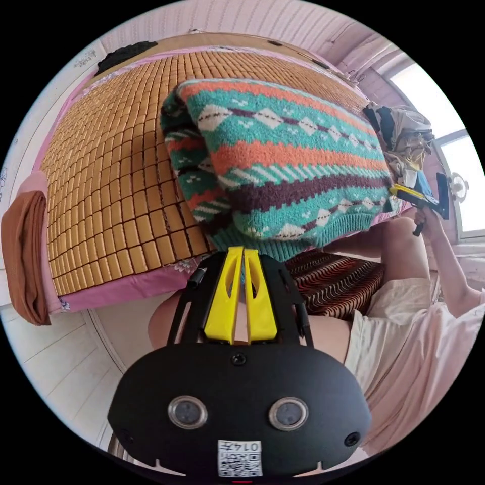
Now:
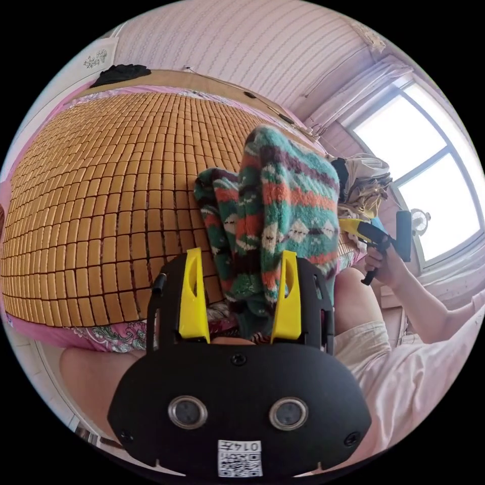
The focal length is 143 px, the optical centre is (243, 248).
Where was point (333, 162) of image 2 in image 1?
[378, 111]
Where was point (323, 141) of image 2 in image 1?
[362, 87]
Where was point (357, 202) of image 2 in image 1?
[404, 152]
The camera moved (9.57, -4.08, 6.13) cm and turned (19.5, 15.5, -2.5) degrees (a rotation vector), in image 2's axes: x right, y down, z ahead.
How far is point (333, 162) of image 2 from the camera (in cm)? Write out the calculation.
Same point in image 1: (378, 111)
Lens distortion: too large to triangulate
Depth by eye ~ 63.8 cm
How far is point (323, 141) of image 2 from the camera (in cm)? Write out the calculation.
Same point in image 1: (362, 87)
Lens distortion: too large to triangulate
Depth by eye ~ 147.4 cm
